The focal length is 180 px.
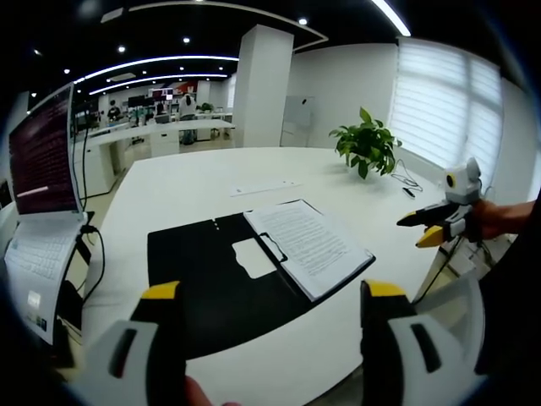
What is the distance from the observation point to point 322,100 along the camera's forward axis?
283.2 cm

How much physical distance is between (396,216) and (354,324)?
52.3 centimetres

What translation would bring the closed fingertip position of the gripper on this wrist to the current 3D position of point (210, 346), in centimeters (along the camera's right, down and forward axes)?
(-9.7, 15.6, 7.5)

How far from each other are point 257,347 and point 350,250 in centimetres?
29.9

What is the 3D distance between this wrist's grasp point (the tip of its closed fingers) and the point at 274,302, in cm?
20.0

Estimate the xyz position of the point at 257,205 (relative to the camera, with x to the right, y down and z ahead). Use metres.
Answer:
(-0.047, 0.006, 0.552)

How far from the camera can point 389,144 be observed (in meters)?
0.795

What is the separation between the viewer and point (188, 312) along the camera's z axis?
0.233 m

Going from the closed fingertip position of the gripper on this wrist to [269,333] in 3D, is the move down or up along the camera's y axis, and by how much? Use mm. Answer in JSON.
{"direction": "down", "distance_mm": 146}

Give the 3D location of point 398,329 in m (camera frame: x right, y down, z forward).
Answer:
(0.051, 0.051, 0.045)

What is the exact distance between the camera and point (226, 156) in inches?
37.65

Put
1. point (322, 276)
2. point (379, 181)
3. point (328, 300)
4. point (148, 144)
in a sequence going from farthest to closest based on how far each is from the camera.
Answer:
point (148, 144) → point (379, 181) → point (322, 276) → point (328, 300)

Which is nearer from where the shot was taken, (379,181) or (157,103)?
(379,181)

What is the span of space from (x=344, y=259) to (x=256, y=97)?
2840 millimetres

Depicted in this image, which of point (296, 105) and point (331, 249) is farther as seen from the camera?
point (296, 105)

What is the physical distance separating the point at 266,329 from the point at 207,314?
0.327 feet

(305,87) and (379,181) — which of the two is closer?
(379,181)

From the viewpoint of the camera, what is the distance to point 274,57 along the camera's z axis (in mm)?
2201

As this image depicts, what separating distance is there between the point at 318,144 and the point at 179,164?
288.5 centimetres

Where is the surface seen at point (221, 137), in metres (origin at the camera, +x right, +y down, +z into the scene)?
(-1.583, -2.014, 5.065)

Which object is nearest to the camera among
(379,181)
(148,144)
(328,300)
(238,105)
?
(328,300)

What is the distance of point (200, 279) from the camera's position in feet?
0.975

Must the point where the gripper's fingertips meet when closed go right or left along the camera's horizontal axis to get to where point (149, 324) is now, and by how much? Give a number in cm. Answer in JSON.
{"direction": "left", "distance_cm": 5.5}

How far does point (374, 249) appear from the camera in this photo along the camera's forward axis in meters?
0.419

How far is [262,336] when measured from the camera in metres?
0.220

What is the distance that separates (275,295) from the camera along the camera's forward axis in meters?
0.291

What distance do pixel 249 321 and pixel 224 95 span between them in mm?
8434
